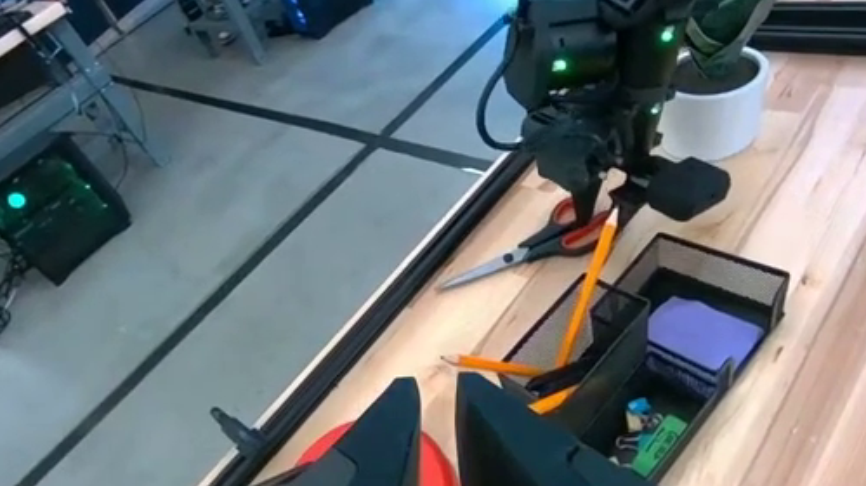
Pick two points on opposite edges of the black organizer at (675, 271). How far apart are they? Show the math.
Real size ≈ 11.1 cm
Edge pixels: (594, 297), (727, 386)
Size in pixels = √((727 - 594)² + (386 - 297)²) = 160 px
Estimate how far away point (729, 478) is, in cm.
38.4
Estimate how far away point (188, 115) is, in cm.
324.0
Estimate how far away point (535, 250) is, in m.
0.564
